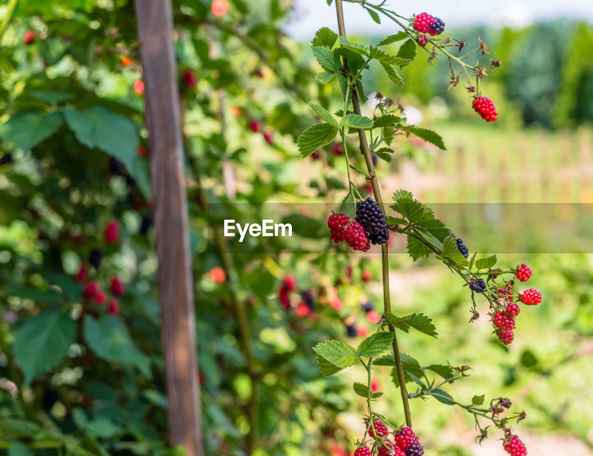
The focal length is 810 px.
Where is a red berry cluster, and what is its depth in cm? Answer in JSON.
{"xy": [512, 307], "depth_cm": 45.8}
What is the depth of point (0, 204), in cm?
88.6
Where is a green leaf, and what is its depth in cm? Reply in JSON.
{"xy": [43, 342], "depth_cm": 78.3}
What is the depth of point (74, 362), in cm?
99.9
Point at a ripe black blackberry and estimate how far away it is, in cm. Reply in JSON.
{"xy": [372, 221], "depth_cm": 45.6}
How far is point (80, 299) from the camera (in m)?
0.85
